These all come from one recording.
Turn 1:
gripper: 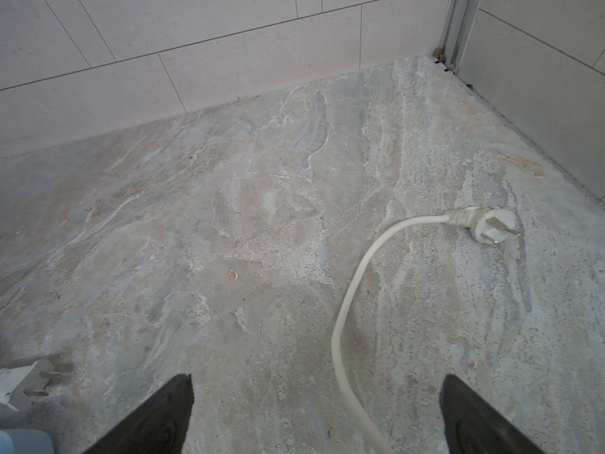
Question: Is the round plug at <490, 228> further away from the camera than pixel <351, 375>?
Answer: yep

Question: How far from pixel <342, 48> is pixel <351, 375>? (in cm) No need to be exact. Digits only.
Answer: 46

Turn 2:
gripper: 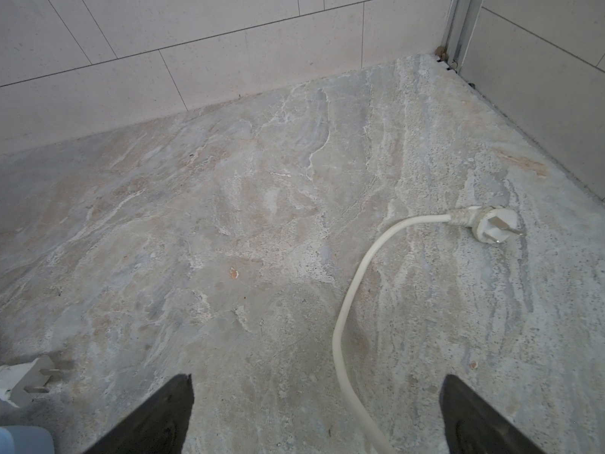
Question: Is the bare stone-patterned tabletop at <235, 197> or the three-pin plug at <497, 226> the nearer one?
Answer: three-pin plug

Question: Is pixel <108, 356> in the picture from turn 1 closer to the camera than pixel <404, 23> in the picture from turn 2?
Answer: yep

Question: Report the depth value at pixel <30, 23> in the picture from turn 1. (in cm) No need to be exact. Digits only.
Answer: 35

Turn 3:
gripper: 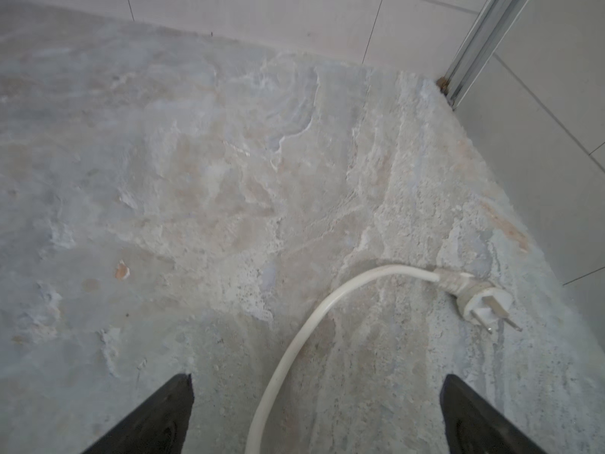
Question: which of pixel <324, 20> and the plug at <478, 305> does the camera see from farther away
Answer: pixel <324, 20>

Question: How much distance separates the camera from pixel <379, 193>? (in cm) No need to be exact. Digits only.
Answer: 23

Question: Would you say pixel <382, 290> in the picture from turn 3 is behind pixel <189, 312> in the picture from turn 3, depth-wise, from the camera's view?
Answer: yep

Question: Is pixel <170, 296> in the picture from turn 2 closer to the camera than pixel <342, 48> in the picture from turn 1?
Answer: yep

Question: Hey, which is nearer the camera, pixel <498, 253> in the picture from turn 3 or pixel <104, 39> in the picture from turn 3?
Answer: pixel <498, 253> in the picture from turn 3

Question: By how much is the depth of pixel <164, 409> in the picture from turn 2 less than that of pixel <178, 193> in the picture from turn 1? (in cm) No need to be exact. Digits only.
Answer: 24

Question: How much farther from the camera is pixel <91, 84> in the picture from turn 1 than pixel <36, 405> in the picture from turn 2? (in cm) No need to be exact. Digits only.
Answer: 21

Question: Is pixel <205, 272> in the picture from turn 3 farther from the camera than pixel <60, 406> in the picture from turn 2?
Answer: nope

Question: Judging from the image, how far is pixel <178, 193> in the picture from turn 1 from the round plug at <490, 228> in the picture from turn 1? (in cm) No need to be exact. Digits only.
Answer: 33

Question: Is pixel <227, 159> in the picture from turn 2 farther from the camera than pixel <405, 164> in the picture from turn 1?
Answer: yep

